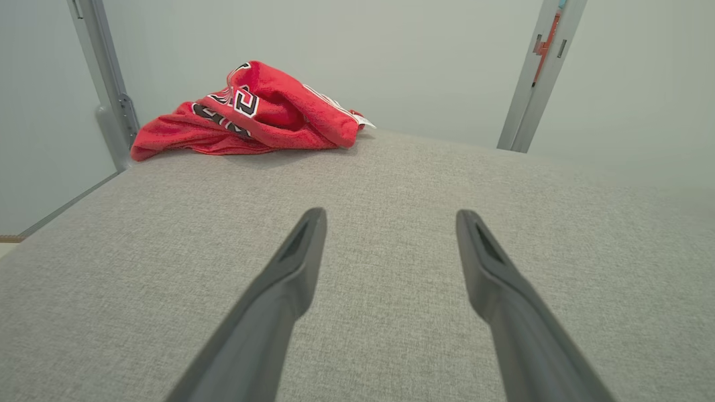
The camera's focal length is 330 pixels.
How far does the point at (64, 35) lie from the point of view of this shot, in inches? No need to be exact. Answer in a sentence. The z-distance from the camera to the point at (64, 35) is 26in.
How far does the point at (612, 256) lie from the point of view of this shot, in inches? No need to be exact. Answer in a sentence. The z-distance from the camera to the point at (612, 256) is 11in.
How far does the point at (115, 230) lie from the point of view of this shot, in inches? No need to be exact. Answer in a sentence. The z-distance from the camera to the point at (115, 230) is 11in.
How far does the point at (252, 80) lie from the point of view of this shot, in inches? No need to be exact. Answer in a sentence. The z-distance from the camera to the point at (252, 80) is 15in.
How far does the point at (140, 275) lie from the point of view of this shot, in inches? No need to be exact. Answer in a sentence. The z-distance from the camera to the point at (140, 275) is 9in.
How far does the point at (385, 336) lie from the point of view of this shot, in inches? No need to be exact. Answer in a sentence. The z-distance from the camera to the point at (385, 336) is 8in.
